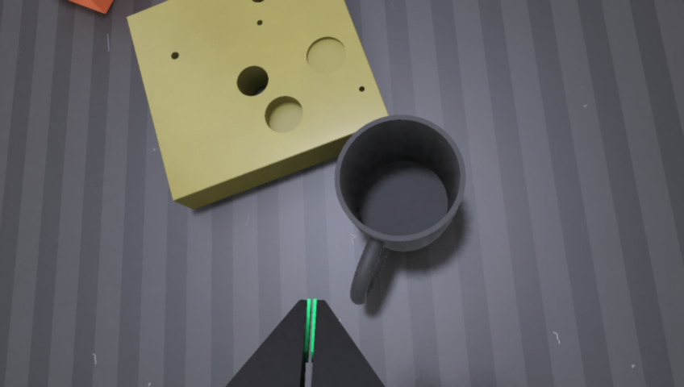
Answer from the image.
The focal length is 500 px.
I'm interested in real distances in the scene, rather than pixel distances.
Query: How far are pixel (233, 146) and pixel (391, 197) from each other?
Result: Approximately 11.9 cm
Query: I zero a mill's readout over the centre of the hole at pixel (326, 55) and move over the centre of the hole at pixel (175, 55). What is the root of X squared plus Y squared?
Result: Approximately 11.7 cm
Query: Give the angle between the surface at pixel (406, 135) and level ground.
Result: Approximately 89 degrees
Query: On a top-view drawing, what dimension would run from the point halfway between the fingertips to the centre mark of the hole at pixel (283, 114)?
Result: Approximately 14.8 cm
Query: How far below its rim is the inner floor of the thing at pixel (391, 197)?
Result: Approximately 7.8 cm
